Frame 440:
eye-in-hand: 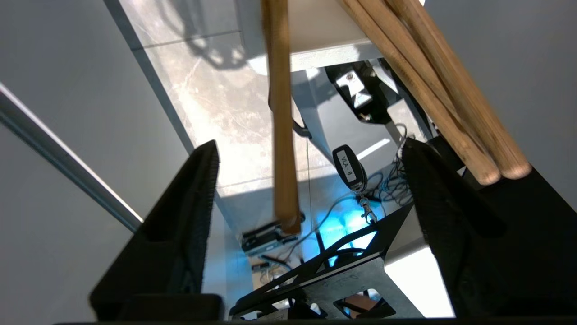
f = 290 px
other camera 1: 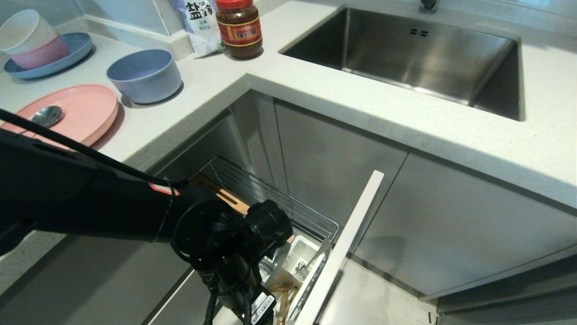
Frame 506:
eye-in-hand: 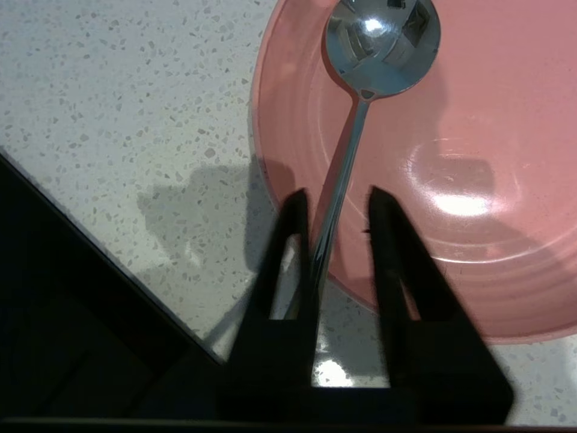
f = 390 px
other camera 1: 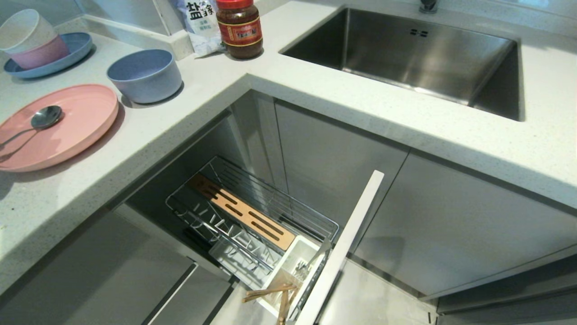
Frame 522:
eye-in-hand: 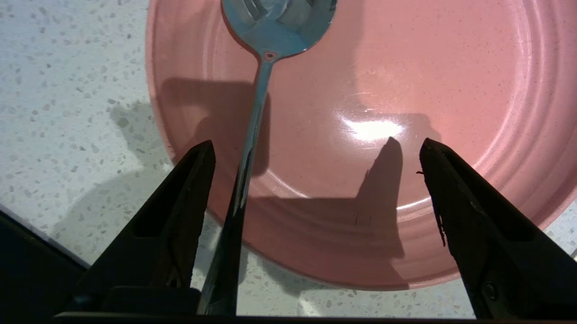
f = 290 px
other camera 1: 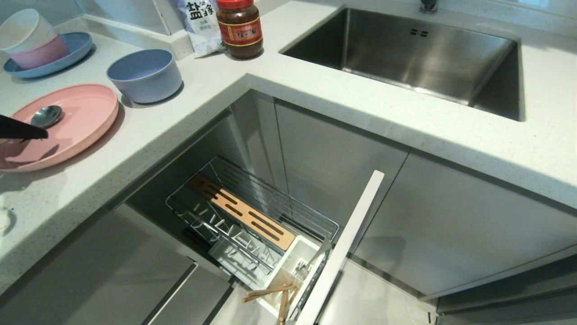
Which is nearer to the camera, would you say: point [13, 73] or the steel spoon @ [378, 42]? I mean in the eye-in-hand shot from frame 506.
the steel spoon @ [378, 42]
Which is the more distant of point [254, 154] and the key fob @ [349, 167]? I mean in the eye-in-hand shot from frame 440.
point [254, 154]
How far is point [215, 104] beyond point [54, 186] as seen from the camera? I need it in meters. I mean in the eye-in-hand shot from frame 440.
0.528 m
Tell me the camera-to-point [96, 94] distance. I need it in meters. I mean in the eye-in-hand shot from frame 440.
0.432 m
